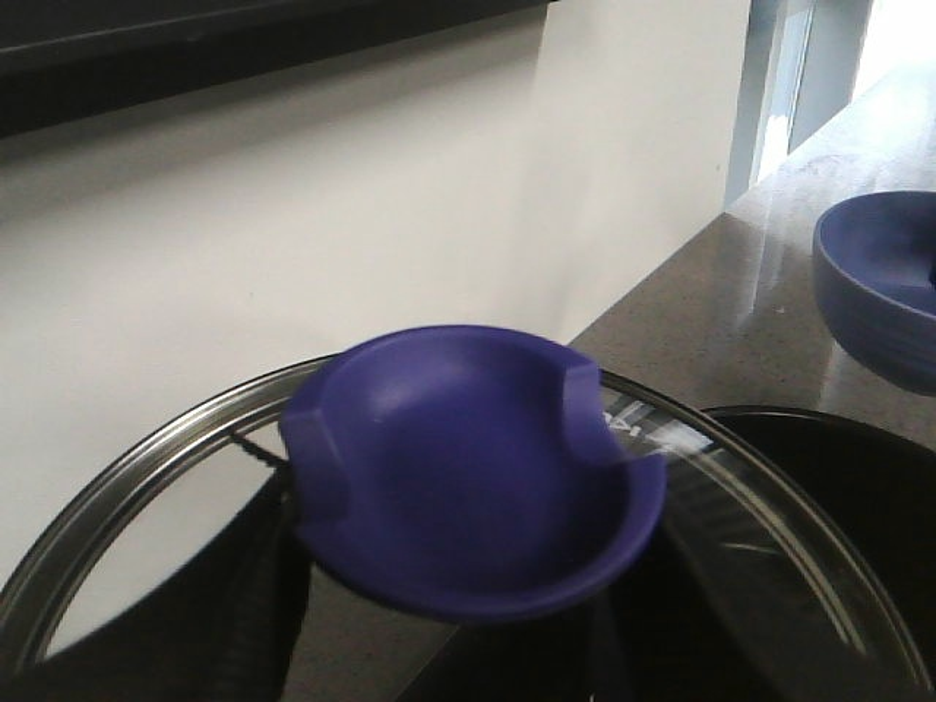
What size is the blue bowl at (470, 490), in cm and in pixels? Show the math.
Actual size: about 4.7 cm
Edge pixels: (299, 502), (621, 448)
Size in the image = sqrt((621 - 299)^2 + (502 - 448)^2) = 326 px
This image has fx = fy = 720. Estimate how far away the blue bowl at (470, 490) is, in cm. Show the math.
Distance = focal length * actual size / size in the image = 720 * 4.7 / 326 = 10.4 cm
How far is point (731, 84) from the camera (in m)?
0.777
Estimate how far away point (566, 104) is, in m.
0.525
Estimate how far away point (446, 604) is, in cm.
8.4
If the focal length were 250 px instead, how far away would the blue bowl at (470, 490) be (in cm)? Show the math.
Distance = focal length * actual size / size in the image = 250 * 4.7 / 326 = 3.6 cm
